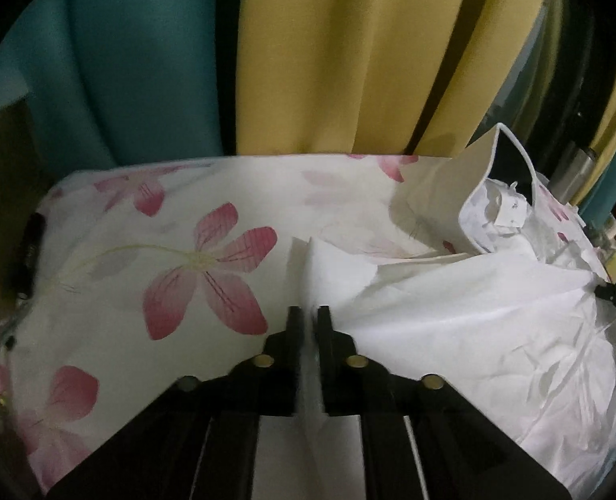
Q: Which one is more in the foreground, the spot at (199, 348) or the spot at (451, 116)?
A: The spot at (199, 348).
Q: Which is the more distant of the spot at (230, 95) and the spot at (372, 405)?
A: The spot at (230, 95).
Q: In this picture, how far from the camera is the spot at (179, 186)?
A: 17.4 centimetres.
